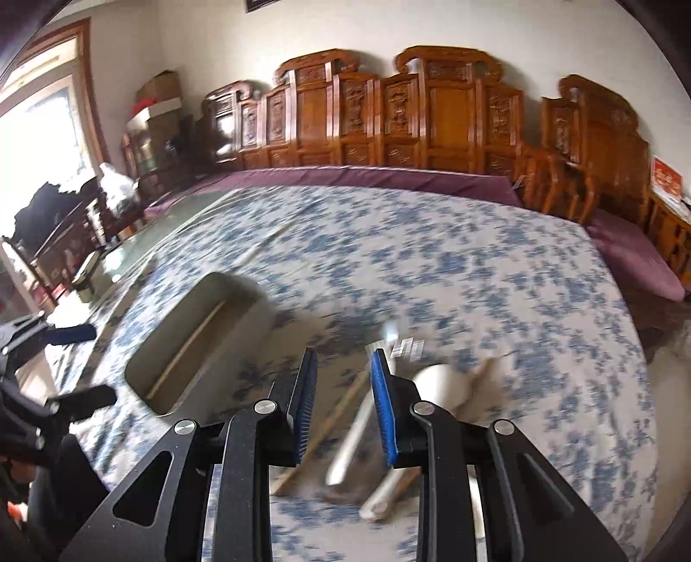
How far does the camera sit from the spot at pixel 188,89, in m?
Maybe 1.349m.

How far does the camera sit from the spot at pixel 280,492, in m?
Maybe 0.183m.

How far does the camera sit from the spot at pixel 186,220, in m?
Maybe 0.687m.

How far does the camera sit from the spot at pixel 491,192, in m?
Maybe 0.861m.

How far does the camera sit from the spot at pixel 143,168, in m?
Maybe 1.377m.

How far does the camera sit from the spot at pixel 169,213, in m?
Maybe 0.799m.

